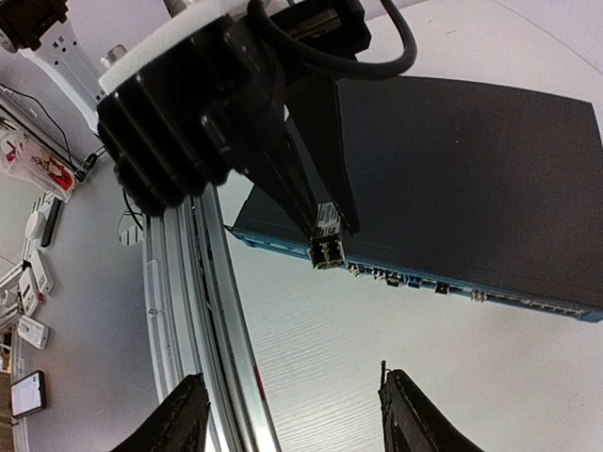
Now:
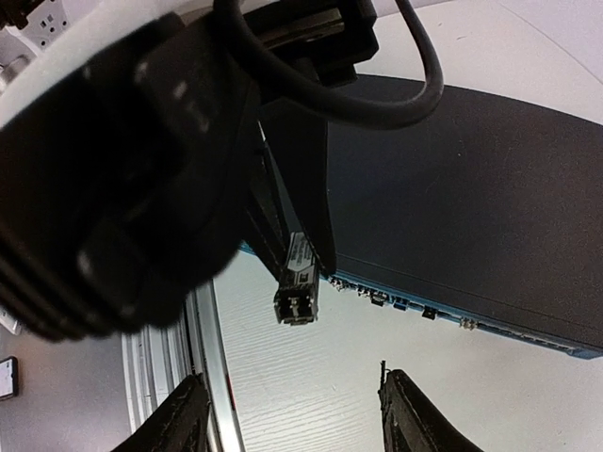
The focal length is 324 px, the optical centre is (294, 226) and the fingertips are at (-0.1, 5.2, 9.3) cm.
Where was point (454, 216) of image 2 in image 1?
[457, 196]
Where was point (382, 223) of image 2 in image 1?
[390, 210]
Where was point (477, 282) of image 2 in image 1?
[483, 255]
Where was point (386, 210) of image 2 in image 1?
[394, 197]
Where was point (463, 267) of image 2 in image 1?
[468, 243]
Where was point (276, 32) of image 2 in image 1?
[290, 31]
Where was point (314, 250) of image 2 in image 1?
[339, 209]
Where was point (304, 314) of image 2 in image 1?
[334, 257]
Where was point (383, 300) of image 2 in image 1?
[398, 281]
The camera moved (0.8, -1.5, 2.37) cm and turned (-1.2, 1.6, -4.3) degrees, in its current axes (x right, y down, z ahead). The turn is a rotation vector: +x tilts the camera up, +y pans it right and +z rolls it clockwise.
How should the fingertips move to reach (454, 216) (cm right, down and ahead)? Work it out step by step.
Same point in image 1: (457, 196)
Lens distortion: large, but it mostly cancels out here
Without the rotation = (457, 196) rotated by (1.2, -1.6, 4.3) degrees = (448, 201)
Disparity in y = 201 - 216 = -15 px
Pixels from centre = 201 - 226 = -25 px
Depth = (focal length * move down - pixels from centre * move ahead) / disparity = (324 * (-1.5) - (-25) * 2.37) / (-15) = (-486 - (-59.25)) / (-15) = -426.75 / (-15) = 28.4 cm
Right of the camera: about 15.2 cm
Down from the camera: about -1.0 cm
Offset = (right, down, depth) - fingertips = (15.2, -1.0, 28.4) - (-0.1, 5.2, 9.3) = (15.3, -6.2, 19.1) cm
Between the fingers? no
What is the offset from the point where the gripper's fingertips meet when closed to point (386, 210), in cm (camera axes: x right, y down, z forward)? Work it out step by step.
Same point in image 1: (394, 197)
Lens distortion: too large to triangulate
Depth by eye: about 31.7 cm
Right of the camera: about 9.3 cm
Down from the camera: about -1.6 cm
Offset = (right, down, depth) - fingertips = (9.3, -1.6, 31.7) - (-0.1, 5.2, 9.3) = (9.4, -6.8, 22.4) cm
Between the fingers? no
